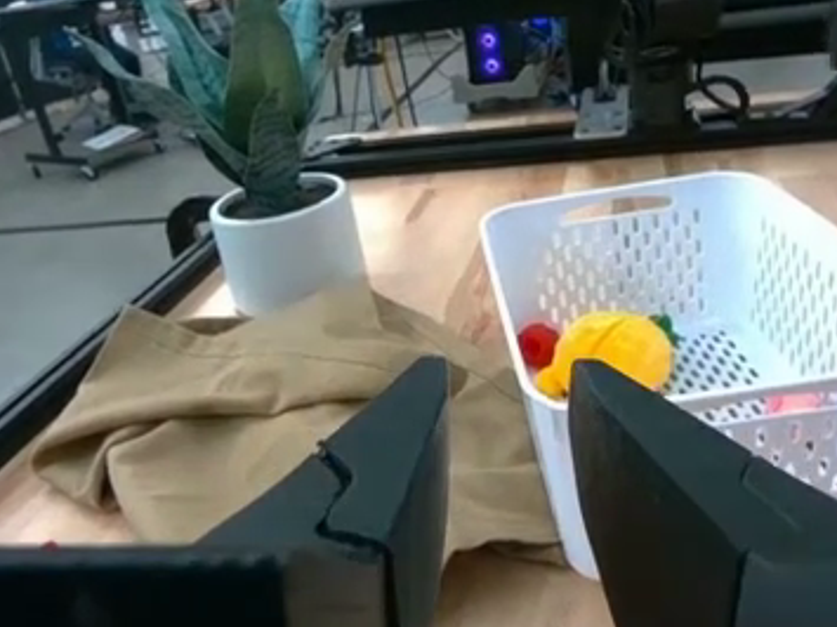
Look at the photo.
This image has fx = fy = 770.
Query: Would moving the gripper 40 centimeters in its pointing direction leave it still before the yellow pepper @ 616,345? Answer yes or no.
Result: No
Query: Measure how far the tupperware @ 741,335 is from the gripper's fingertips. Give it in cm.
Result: Roughly 33.8 centimeters
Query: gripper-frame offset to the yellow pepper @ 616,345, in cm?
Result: Right 6.7 centimeters; down 9.8 centimeters; forward 21.1 centimeters
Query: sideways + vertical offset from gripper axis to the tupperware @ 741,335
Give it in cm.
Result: Right 15.1 centimeters; down 12.4 centimeters
